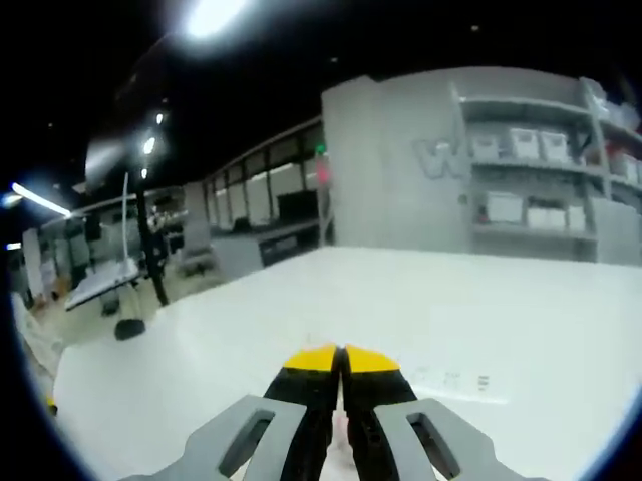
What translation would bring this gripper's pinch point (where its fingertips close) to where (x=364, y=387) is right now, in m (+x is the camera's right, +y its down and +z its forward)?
(0.000, -0.001, -0.056)

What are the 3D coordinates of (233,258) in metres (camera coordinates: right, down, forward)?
(-1.147, 0.095, 2.205)

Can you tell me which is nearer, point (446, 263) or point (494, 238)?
point (446, 263)

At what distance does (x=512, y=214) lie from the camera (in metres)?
1.454

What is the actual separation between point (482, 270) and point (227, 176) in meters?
5.357

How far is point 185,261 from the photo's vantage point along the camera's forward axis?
100.71 inches

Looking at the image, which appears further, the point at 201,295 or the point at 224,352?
the point at 201,295

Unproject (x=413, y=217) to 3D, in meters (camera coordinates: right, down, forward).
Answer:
(0.895, -0.361, 2.288)

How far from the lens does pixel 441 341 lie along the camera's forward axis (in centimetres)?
27.6

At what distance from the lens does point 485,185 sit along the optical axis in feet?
5.523

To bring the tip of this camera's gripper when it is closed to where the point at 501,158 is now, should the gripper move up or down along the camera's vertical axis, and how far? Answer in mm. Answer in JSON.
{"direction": "up", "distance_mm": 819}

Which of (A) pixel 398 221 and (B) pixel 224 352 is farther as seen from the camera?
(A) pixel 398 221

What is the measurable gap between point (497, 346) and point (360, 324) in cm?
24.1

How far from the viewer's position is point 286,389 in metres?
0.068

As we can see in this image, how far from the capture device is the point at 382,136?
229.9 centimetres

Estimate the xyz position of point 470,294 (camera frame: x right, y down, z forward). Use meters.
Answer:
(0.302, 0.099, 0.396)

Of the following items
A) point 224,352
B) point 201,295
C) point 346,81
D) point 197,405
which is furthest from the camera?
point 346,81

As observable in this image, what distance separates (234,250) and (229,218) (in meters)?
3.049

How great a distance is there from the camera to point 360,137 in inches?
96.67

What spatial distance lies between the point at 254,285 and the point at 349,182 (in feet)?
7.633

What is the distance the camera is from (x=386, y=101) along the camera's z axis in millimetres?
2149

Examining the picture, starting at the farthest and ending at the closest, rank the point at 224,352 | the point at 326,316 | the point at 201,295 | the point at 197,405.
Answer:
the point at 201,295, the point at 326,316, the point at 224,352, the point at 197,405

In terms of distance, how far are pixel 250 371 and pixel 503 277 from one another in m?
0.609

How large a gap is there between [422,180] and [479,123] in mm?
994

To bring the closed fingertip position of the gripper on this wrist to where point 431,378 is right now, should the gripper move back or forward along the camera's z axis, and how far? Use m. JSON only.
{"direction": "forward", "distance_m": 0.083}

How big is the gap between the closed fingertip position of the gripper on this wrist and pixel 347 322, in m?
0.260

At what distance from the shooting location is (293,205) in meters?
3.147
